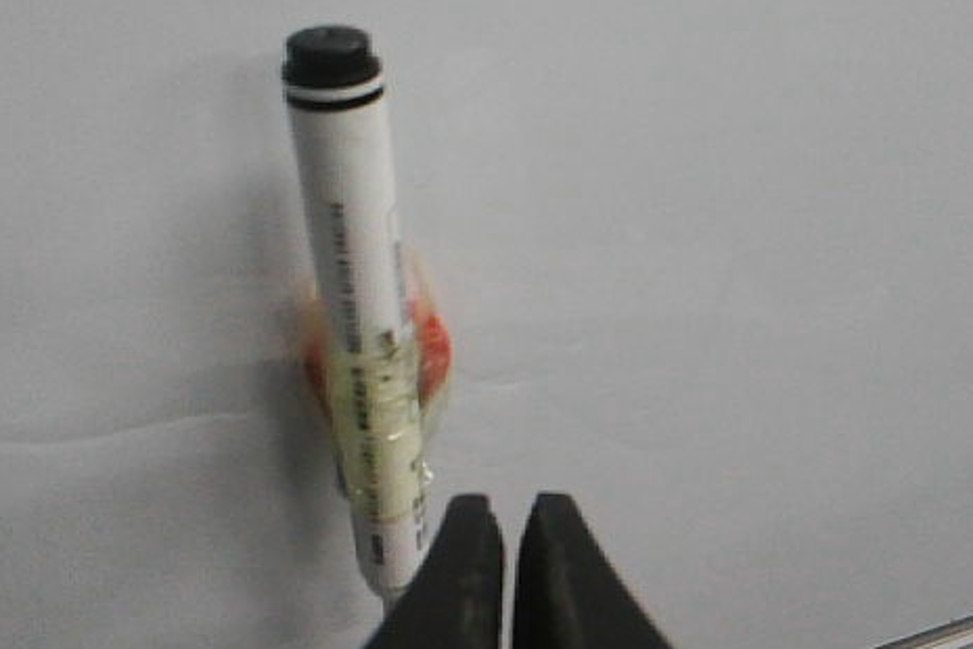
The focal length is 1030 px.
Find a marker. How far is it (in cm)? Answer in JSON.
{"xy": [331, 74], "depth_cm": 15.6}
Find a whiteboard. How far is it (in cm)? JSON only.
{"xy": [792, 112], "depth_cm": 22.2}
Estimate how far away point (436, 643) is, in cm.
8.1
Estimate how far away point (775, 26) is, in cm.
20.9
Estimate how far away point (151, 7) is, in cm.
16.0
